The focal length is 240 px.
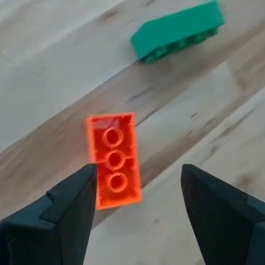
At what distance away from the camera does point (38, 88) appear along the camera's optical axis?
6.83 inches

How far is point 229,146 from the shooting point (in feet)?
0.75

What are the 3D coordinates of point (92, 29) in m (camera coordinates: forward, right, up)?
(0.186, -0.031, 0.080)

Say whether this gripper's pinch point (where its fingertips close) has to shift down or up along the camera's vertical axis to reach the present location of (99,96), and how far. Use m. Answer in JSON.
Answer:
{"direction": "up", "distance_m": 0.049}

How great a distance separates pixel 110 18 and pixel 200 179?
0.505 feet

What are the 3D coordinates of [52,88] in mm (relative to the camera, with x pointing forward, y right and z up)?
(177, -60, 33)

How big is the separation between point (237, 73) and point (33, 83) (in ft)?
0.60

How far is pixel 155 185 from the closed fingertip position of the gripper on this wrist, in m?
0.10

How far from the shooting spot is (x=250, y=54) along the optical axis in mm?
236

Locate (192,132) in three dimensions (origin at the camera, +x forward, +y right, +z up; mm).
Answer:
(215, 53, 0)

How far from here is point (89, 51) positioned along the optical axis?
0.608 feet

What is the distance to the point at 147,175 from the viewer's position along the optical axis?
20.2cm

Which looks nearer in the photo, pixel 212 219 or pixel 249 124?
pixel 212 219

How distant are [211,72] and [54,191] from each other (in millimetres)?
190

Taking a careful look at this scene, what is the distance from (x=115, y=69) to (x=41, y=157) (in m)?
0.09

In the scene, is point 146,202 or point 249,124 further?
point 249,124

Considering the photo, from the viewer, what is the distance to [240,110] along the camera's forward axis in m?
0.23

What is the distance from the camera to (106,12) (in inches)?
7.45

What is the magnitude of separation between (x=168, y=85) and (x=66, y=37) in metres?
0.09

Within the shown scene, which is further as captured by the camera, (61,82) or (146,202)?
(146,202)

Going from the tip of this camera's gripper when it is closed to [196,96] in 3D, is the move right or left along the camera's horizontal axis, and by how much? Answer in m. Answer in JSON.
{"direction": "right", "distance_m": 0.052}

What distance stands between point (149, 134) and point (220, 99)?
0.08m

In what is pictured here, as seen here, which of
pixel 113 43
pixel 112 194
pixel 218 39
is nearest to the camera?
pixel 112 194

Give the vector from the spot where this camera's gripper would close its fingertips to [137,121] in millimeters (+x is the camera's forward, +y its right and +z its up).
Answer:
(89, -1, 30)

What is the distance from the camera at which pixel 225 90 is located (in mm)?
226

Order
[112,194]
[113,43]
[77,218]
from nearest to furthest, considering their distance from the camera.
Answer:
[77,218]
[112,194]
[113,43]

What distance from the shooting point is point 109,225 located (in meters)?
0.19
